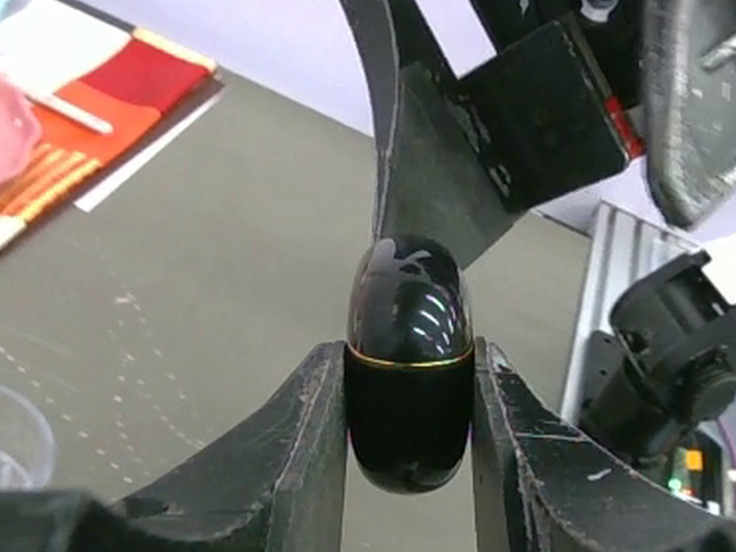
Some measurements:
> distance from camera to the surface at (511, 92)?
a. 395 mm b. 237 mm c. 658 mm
b.
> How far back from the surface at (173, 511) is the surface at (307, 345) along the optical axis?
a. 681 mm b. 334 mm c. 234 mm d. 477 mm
d.
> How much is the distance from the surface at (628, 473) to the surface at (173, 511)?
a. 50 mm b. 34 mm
a.
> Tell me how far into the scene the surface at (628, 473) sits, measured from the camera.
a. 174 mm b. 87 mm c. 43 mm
b.
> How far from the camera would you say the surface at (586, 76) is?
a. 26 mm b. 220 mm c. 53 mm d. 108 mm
b.
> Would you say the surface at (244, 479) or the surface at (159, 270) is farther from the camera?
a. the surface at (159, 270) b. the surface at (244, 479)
a.
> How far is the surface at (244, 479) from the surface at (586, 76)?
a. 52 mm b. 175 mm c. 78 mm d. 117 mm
b.
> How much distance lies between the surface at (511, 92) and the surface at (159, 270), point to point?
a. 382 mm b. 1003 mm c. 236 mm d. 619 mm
a.
